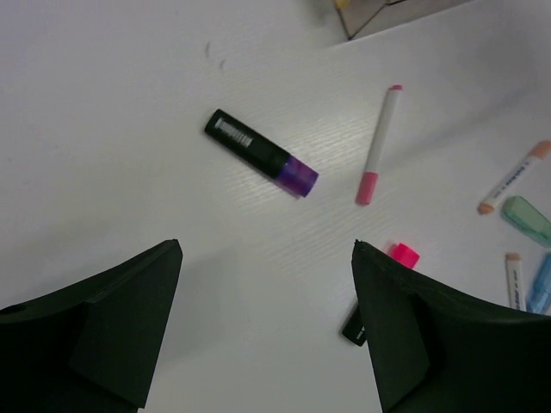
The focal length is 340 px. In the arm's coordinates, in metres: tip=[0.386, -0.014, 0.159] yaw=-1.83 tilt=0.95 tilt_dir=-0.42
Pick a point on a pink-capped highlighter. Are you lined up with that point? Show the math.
Pink-capped highlighter: at (368, 184)
Going straight down, the gripper lands at: (232, 239)
Offset right in the picture ≈ 0.128 m
Offset up in the picture ≈ 0.051 m
Picture right, in the arm's axes = (cos(yaw), sin(yaw)) = (cos(-1.83), sin(-1.83)) = (-0.256, -0.967)
Picture up, in the arm's axes = (-sin(yaw), cos(yaw)) = (0.967, -0.256)
Move = offset right × picture right + offset up × picture up = 0.128 × (-0.256, -0.967) + 0.051 × (0.967, -0.256) = (0.017, -0.137) m
Target = tip + move = (0.386, -0.014) + (0.017, -0.137) = (0.403, -0.151) m
Length of the move = √(0.017² + (-0.137)²) = 0.138 m
Lined up (within 0.02 m)? 0.138 ≥ 0.02, so no
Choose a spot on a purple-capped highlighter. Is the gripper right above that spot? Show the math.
Purple-capped highlighter: at (245, 142)
Going straight down, the gripper lands at: (232, 239)
Offset right in the picture ≈ 0.010 m
Offset up in the picture ≈ 0.081 m
Picture right, in the arm's axes = (cos(yaw), sin(yaw)) = (cos(-1.83), sin(-1.83)) = (-0.256, -0.967)
Picture up, in the arm's axes = (-sin(yaw), cos(yaw)) = (0.967, -0.256)
Move = offset right × picture right + offset up × picture up = 0.010 × (-0.256, -0.967) + 0.081 × (0.967, -0.256) = (0.076, -0.030) m
Target = tip + move = (0.386, -0.014) + (0.076, -0.030) = (0.462, -0.044) m
Length of the move = √(0.076² + (-0.030)²) = 0.082 m
Lined up (within 0.02 m)? 0.082 ≥ 0.02, so no
